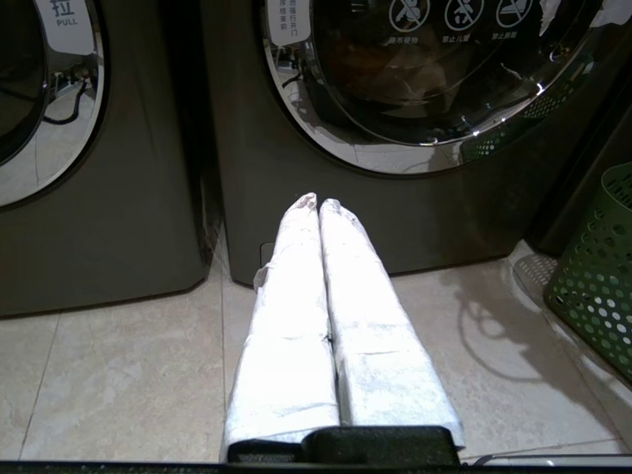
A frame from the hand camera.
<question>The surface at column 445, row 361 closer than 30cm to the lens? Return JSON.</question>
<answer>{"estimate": false}</answer>
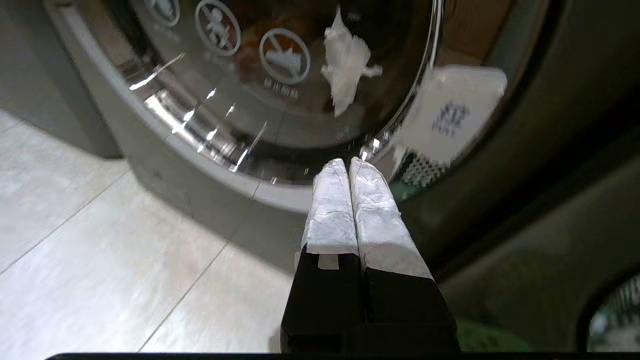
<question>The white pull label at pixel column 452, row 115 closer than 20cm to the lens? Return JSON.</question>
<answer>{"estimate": false}</answer>
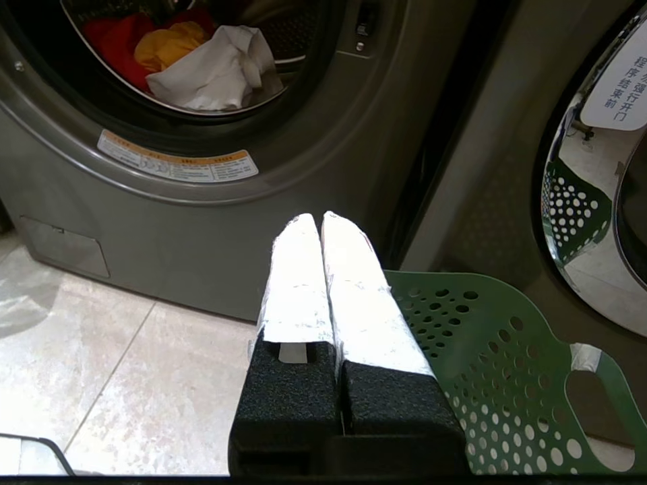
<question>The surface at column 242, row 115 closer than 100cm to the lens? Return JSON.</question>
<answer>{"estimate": true}</answer>
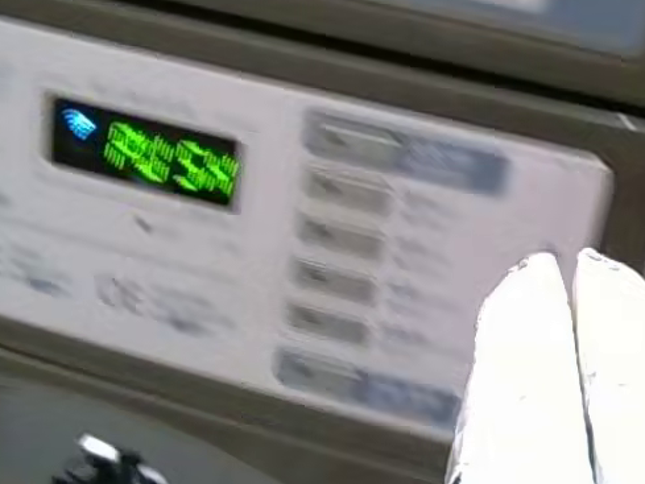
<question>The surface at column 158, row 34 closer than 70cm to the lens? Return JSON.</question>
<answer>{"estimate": true}</answer>
